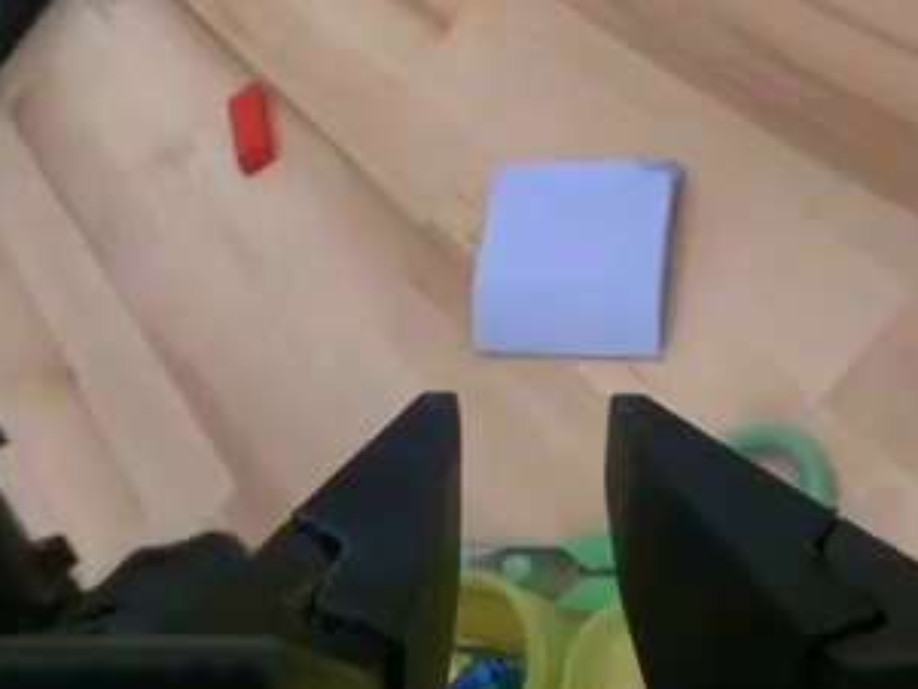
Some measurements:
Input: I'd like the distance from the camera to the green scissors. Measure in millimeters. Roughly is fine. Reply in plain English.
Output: Approximately 331 mm.
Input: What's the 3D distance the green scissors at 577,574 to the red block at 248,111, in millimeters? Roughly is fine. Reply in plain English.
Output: My estimate is 302 mm.
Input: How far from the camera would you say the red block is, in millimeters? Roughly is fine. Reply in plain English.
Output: That's 519 mm.
